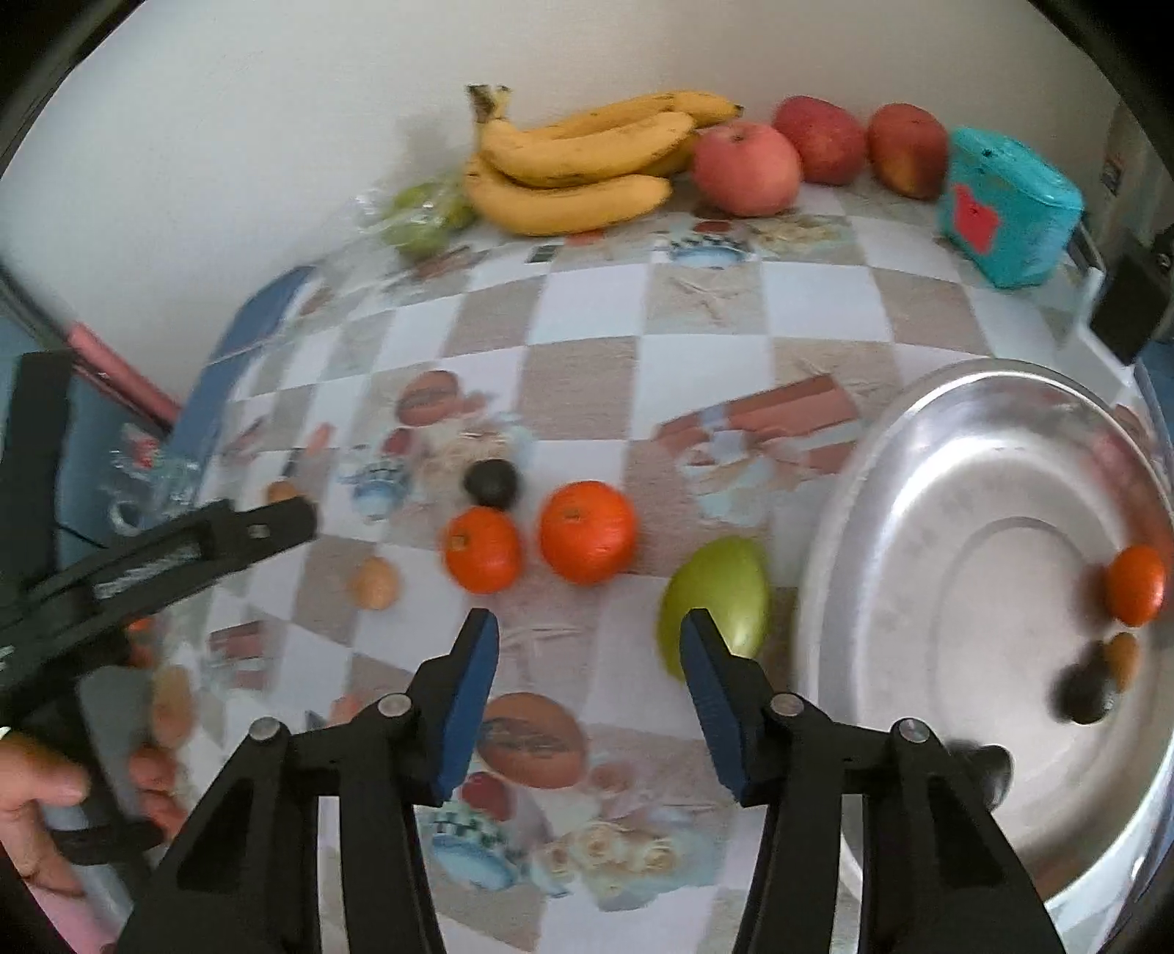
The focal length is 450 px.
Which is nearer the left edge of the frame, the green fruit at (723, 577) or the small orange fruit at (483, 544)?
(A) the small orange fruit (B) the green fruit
A
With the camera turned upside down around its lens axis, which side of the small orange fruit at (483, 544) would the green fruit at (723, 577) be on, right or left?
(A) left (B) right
A
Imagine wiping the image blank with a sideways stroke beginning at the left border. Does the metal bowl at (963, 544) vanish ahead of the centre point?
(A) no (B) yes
A
